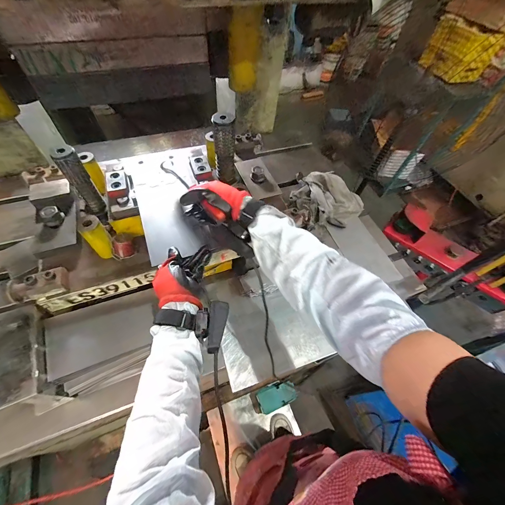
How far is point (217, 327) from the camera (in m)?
0.342
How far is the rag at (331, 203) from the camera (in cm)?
79.0
